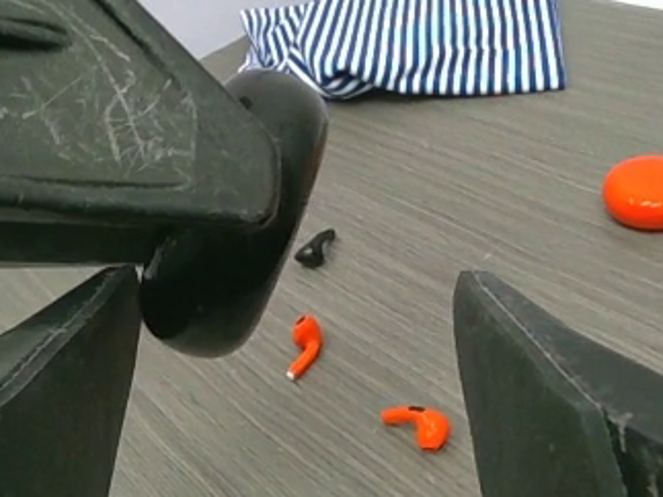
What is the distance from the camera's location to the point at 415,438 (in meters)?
0.354

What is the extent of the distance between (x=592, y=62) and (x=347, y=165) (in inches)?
7.58

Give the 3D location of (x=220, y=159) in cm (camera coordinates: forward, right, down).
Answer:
(10.8, -1.5, -1.2)

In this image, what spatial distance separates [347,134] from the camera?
0.560 m

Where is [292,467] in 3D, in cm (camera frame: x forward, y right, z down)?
(35.5, -1.7, 9.4)

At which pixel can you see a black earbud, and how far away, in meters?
(317, 245), 0.454 meters

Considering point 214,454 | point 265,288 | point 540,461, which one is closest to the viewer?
point 540,461

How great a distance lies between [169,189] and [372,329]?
312 mm

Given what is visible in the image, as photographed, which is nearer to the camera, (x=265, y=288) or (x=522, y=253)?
(x=265, y=288)

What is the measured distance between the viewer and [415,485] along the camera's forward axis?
1.101ft

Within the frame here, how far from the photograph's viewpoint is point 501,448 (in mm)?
118

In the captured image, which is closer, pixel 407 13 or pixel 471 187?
pixel 471 187

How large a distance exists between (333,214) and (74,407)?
38.1 cm

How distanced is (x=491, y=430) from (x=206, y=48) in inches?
28.12

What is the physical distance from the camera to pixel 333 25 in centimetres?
63.9

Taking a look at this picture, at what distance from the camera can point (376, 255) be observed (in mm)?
453

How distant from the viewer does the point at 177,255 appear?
12.2 cm

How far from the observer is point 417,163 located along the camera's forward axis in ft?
1.695
